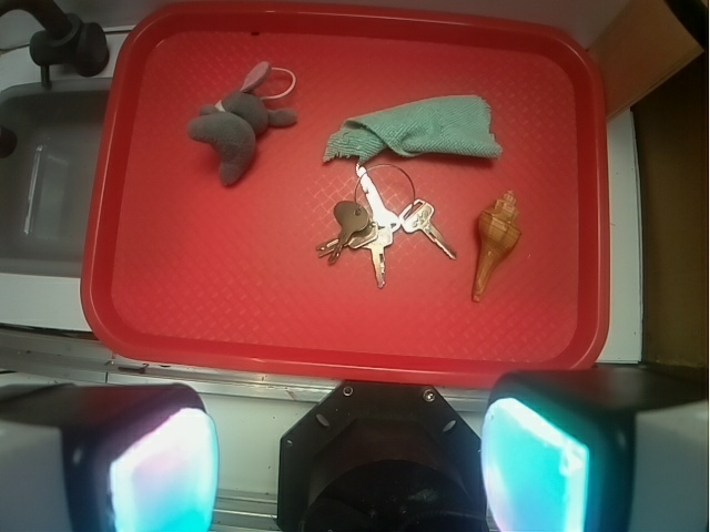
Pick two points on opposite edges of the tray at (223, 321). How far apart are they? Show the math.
True span ≈ 41.8 cm
Opposite edges: (97, 175), (606, 210)
Span in the image = √((606 − 97)² + (210 − 175)²) = 510 px
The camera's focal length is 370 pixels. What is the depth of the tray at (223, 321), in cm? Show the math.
Depth = focal length × true span ÷ span in the image = 370 × 41.8 ÷ 510 = 30.3 cm
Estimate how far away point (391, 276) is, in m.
0.294
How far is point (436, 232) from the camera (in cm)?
29.5
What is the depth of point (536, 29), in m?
0.300
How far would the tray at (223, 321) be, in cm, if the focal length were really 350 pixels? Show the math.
Depth = focal length × true span ÷ span in the image = 350 × 41.8 ÷ 510 = 28.7 cm
